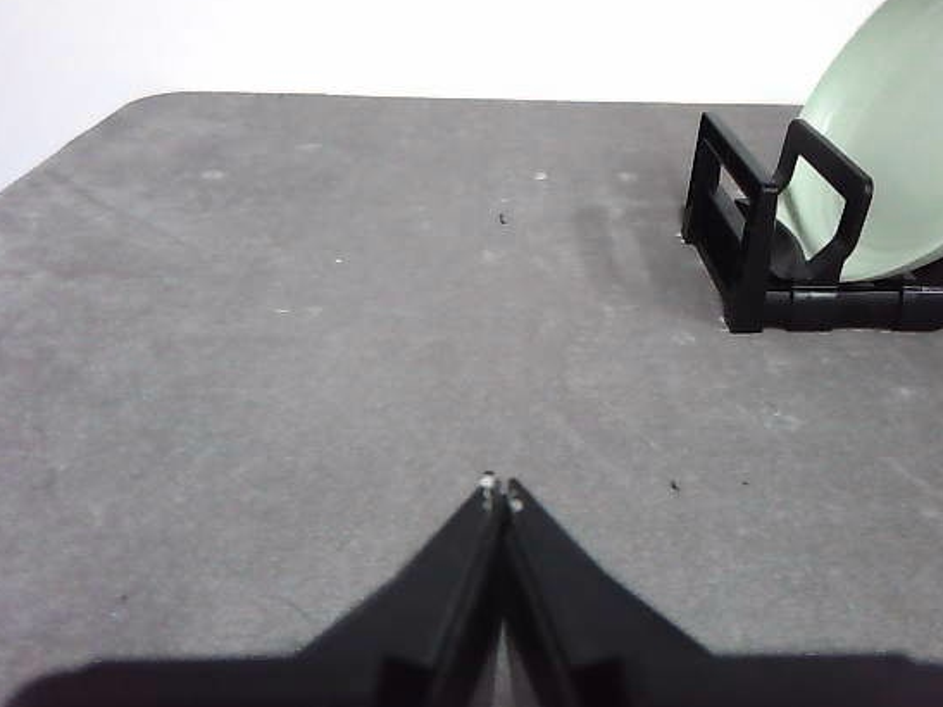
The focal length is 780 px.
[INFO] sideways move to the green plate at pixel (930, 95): 23.4 cm right.
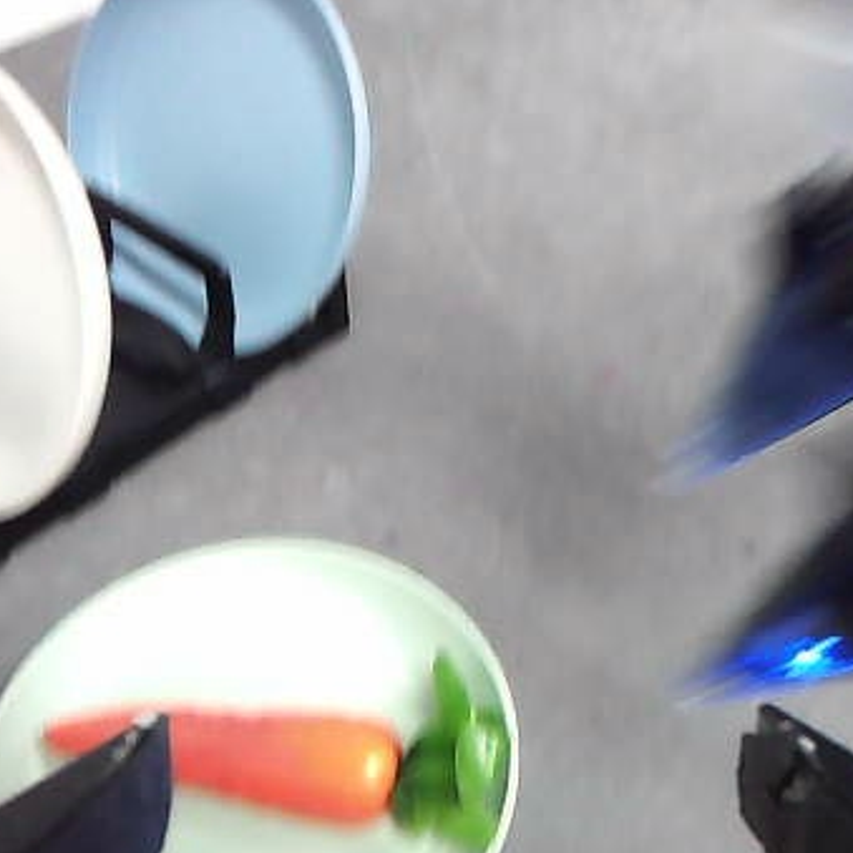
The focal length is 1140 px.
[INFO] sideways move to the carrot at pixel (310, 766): 5.5 cm left.
